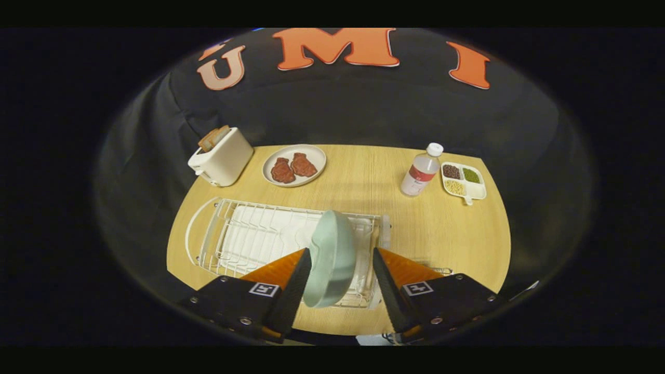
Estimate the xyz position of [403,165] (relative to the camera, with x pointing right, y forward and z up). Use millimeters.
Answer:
(200, 480, 97)

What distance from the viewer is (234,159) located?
19.10 inches

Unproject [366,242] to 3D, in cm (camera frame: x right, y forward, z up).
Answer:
(6.5, 35.8, -12.3)

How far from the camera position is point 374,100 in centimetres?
41.9

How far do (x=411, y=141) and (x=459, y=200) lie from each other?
27.7cm

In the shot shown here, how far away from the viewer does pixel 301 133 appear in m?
0.581

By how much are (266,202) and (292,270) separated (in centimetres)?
38.1

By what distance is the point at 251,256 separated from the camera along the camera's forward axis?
1.181 ft

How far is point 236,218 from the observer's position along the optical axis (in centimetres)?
42.2

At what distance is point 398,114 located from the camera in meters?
0.443

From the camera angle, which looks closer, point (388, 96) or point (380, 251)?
point (380, 251)

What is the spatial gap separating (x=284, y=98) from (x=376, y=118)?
307mm

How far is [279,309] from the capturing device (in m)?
0.066

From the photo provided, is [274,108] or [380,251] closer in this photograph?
[380,251]

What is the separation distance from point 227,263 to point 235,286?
1.279 feet

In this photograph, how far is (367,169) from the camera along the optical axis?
48.5cm

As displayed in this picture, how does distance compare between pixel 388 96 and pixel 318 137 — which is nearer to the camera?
pixel 388 96

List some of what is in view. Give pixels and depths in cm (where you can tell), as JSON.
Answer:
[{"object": "wooden table", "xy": [447, 234], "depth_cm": 34.7}, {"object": "pale green plate", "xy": [332, 244]}, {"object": "white toaster", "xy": [221, 156], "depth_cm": 42.1}, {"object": "red label", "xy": [422, 171], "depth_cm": 31.6}, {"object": "white wire dish rack", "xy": [249, 234]}]
